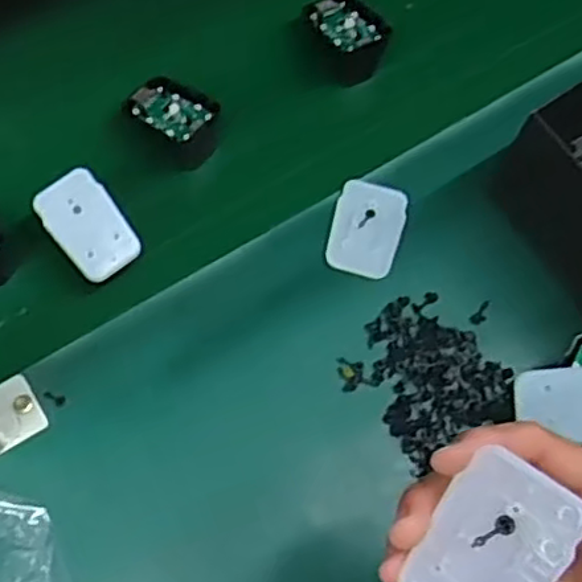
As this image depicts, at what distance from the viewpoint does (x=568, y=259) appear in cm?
54.0

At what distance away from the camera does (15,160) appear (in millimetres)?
575

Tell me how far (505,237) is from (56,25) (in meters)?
0.378

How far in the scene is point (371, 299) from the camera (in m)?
0.537

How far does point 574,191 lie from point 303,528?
256mm

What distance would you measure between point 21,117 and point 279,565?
1.241 feet

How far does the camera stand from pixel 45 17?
63.5 centimetres

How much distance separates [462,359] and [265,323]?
0.125 m

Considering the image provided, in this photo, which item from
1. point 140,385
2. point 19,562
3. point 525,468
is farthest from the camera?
point 140,385

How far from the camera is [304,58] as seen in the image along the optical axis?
0.604 metres

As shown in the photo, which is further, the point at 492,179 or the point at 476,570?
the point at 492,179

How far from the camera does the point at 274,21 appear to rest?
2.016ft

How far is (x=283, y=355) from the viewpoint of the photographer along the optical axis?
51.5 centimetres

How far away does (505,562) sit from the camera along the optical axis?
28.9 centimetres

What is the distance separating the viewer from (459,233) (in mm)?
573

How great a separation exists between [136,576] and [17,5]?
454 mm

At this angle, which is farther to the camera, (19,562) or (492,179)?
(492,179)

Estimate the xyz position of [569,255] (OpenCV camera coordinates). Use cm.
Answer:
(17.3, -2.1, 53.9)

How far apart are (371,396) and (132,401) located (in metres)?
0.149

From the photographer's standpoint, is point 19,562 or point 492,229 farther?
point 492,229

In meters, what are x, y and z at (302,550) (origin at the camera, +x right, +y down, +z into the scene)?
(0.006, 0.154, 0.473)

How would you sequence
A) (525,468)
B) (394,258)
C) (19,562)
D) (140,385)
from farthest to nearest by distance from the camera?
(394,258), (140,385), (19,562), (525,468)

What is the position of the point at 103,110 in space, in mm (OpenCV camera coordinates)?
(-139, -133, 591)
